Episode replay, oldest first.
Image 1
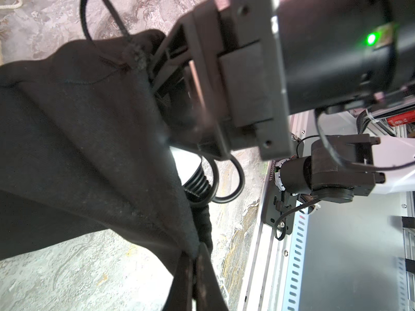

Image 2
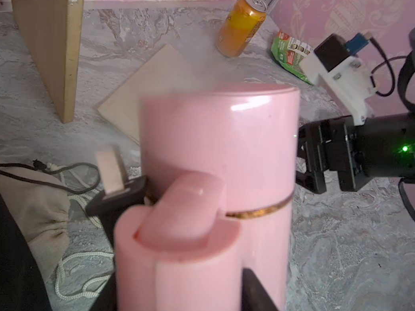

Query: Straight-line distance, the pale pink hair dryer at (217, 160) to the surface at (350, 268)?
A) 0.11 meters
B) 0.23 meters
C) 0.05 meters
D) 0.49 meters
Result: D)
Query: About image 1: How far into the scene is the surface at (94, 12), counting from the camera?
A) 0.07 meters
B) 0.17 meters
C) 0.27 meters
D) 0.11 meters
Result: C)
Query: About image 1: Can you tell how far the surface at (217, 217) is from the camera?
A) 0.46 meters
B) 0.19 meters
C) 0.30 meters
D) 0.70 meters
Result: C)
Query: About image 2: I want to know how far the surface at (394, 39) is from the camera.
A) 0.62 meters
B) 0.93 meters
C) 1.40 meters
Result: A)
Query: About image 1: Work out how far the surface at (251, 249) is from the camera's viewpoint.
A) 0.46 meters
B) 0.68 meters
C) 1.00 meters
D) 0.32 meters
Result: D)
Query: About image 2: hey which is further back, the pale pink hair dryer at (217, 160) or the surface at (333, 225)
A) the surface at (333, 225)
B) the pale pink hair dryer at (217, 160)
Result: A)
